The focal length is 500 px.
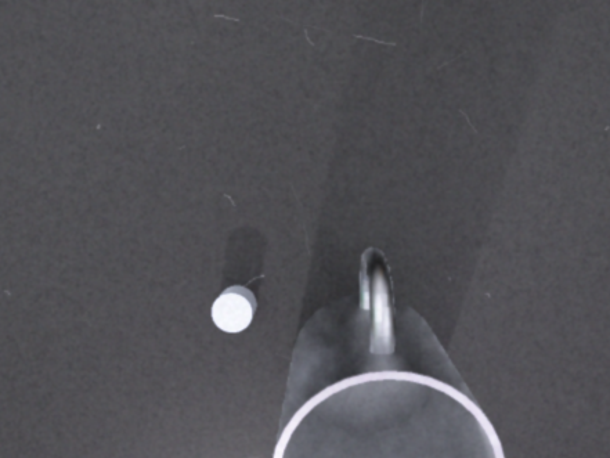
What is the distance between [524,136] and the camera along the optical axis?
0.28 m

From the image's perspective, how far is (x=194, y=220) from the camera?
0.964ft

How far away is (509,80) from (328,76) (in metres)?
0.10

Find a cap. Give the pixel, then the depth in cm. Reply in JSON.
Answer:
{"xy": [234, 309], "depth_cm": 28.0}

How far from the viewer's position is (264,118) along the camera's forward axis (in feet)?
0.93

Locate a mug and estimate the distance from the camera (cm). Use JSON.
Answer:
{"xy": [382, 411], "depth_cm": 29.9}

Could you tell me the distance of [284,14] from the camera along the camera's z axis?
0.28 m

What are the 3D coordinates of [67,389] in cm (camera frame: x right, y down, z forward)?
(-14.5, 9.8, 31.1)

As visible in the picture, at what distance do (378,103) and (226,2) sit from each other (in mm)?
98

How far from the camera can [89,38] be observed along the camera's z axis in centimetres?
28.4

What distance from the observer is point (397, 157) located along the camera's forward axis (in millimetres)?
284

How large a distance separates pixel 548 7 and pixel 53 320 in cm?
33.2

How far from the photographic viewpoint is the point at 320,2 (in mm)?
276

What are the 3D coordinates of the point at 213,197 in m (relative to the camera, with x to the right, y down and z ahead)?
(-0.052, -0.018, 0.292)

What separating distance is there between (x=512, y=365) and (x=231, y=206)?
19.2cm

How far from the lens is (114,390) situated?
310 mm
